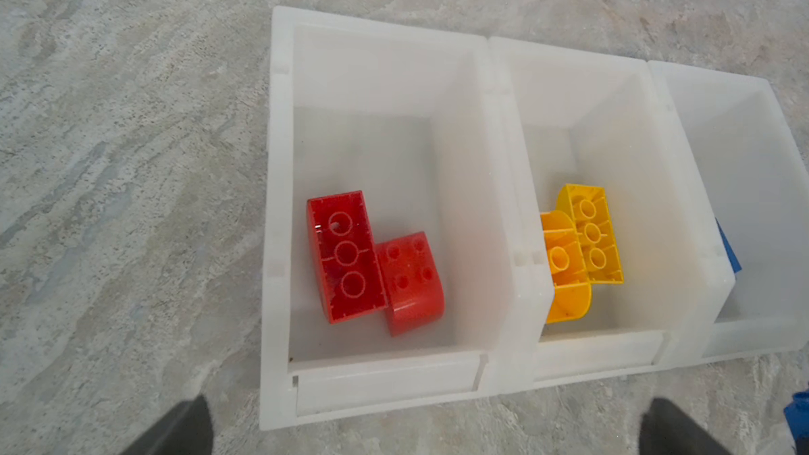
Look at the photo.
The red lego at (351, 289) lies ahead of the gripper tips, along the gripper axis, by 13.3 centimeters.
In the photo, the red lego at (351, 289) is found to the left of the gripper.
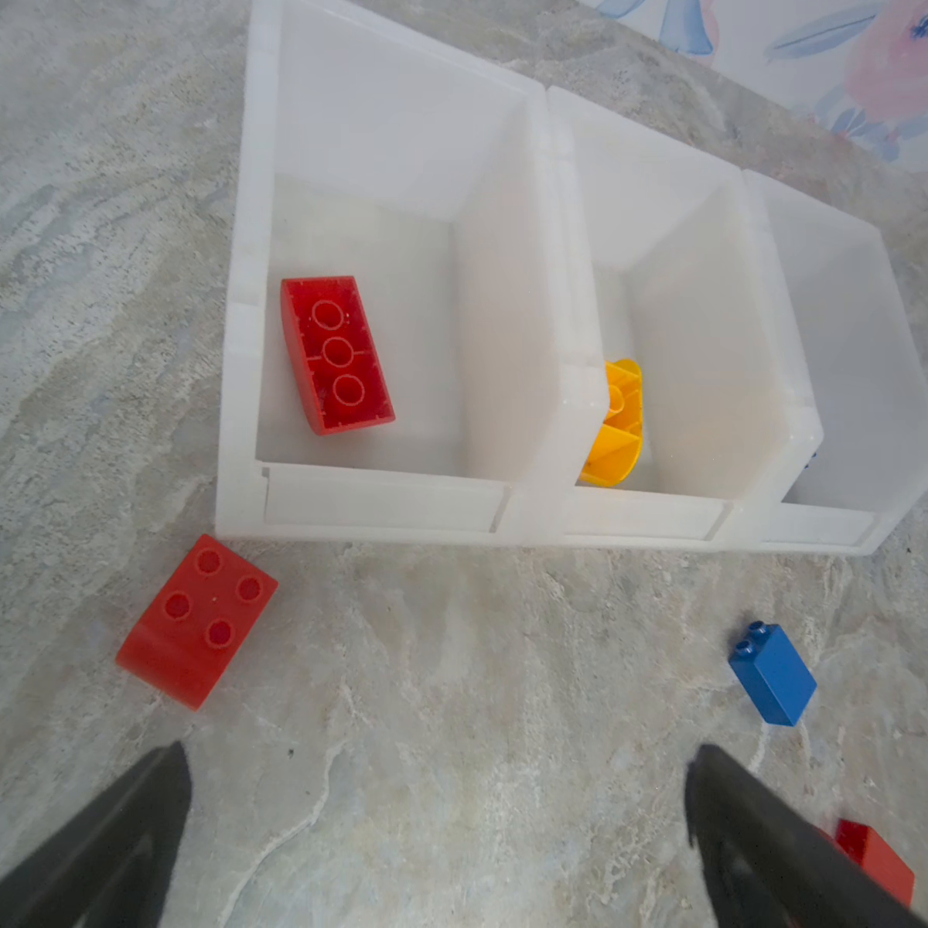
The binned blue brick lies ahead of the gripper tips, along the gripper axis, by 14.0 centimeters.
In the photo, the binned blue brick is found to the right of the gripper.
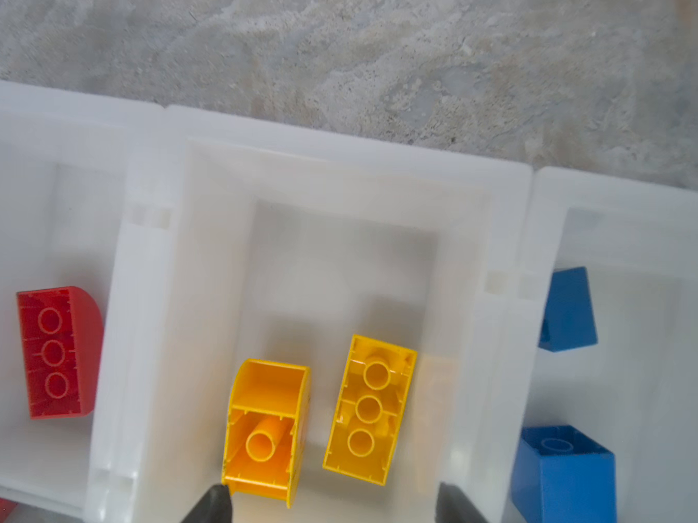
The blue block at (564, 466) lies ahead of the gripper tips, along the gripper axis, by 4.3 centimeters.
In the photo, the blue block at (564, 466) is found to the right of the gripper.
